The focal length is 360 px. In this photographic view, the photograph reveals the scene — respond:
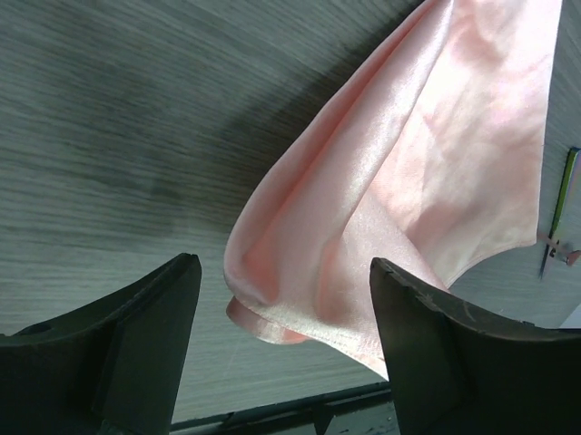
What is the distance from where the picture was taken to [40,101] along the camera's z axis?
113 mm

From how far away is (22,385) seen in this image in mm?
52

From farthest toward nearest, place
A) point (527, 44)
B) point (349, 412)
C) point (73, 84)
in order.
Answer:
point (349, 412) > point (527, 44) > point (73, 84)

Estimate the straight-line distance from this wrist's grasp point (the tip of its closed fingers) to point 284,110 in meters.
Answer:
0.067

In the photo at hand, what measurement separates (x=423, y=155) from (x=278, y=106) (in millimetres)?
104

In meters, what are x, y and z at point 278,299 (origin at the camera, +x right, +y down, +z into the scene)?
(-0.005, 0.031, 0.140)

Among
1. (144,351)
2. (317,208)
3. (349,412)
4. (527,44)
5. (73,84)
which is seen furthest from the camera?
(349,412)

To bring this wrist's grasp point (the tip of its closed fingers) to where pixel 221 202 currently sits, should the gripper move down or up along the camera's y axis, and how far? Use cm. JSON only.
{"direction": "up", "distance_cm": 2.6}

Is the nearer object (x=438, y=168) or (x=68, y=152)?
(x=68, y=152)

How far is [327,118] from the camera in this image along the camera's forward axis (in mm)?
150

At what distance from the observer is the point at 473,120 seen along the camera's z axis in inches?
8.67

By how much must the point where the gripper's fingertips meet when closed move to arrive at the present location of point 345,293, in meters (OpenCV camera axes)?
(0.028, 0.016, 0.015)

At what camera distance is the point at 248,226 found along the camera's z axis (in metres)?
0.144

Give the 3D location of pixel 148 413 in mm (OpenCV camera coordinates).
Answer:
(-38, 52, 94)

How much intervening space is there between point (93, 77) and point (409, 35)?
0.128m

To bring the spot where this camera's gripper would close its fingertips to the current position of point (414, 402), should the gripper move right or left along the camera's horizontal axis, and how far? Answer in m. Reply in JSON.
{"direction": "right", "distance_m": 0.037}

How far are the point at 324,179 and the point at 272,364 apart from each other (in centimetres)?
16.6

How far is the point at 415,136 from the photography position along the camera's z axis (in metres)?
0.203

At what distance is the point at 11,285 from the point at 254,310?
0.313 ft

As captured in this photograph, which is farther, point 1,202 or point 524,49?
point 524,49

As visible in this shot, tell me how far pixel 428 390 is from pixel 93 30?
0.464 feet

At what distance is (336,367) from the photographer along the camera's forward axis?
30.6 centimetres

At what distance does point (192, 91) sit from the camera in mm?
135

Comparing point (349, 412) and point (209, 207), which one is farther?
point (349, 412)

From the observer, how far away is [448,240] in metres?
0.268

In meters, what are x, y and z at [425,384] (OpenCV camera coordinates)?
(0.034, 0.042, 0.089)
